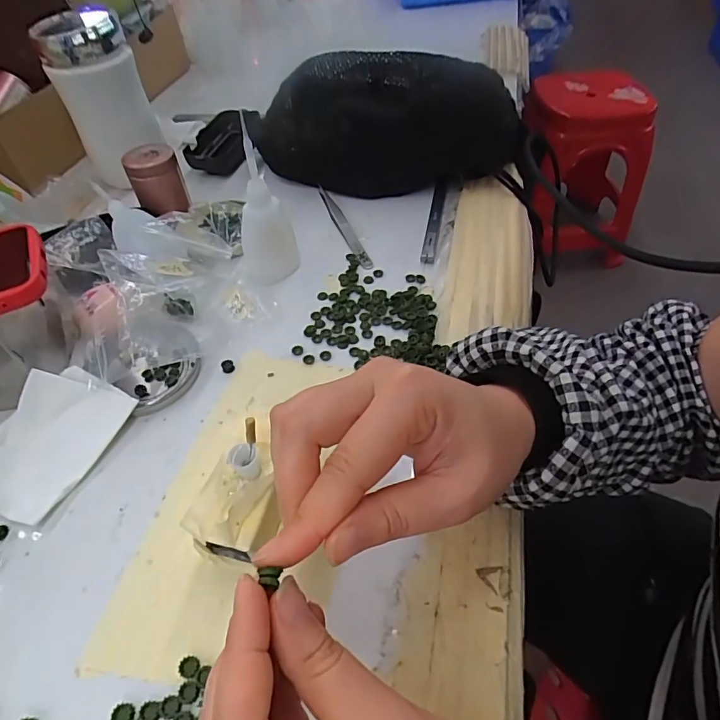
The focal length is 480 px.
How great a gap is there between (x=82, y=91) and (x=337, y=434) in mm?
447

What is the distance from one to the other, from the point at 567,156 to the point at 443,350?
4.029ft

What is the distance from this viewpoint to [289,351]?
0.346 metres

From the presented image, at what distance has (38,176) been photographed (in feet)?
1.689

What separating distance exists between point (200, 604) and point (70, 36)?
46.8 cm

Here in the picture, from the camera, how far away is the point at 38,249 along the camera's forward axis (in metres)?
0.300

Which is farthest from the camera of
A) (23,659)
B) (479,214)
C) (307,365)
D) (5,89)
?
(5,89)

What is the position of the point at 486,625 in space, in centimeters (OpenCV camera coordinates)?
(6.0, 12.7, 22.8)

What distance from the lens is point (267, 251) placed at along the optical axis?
1.258 feet

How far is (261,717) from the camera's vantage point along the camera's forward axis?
134 mm

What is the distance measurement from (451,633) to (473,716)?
3.2 centimetres

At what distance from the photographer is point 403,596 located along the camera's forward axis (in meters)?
0.238

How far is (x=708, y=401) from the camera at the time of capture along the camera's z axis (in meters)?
0.308

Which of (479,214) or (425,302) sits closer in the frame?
(425,302)

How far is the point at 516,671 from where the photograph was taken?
21.9 cm

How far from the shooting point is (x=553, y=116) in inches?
50.78

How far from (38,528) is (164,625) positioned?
0.319 ft

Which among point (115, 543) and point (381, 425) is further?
point (115, 543)

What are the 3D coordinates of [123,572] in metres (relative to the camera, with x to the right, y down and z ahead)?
(-0.124, 0.111, 0.250)

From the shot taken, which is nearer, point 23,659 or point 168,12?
point 23,659

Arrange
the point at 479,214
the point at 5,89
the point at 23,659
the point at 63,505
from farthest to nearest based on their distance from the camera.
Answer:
the point at 5,89 → the point at 479,214 → the point at 63,505 → the point at 23,659

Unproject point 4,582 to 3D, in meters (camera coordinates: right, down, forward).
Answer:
(-0.188, 0.118, 0.252)

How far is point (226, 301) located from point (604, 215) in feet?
5.809
